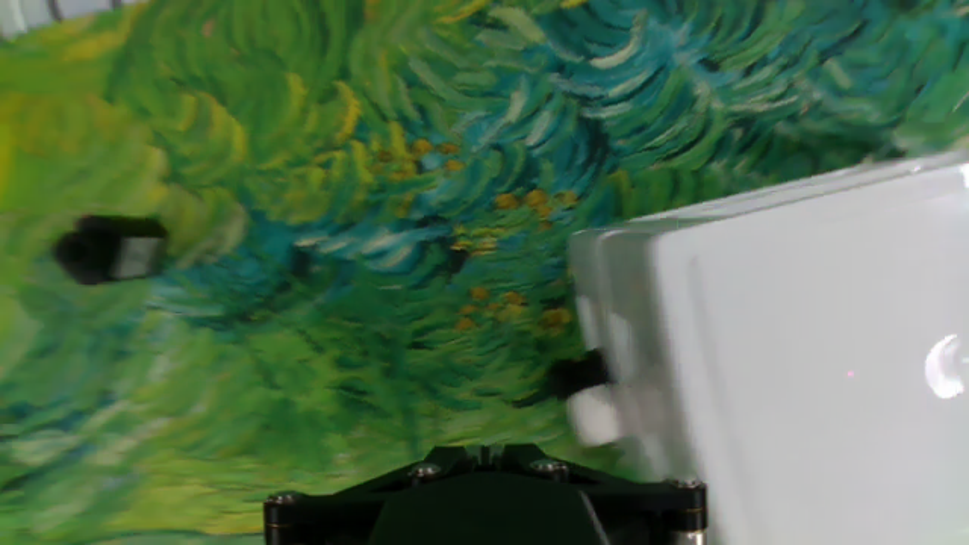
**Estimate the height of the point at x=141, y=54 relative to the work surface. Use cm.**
0.0 cm

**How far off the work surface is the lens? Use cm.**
46.0 cm

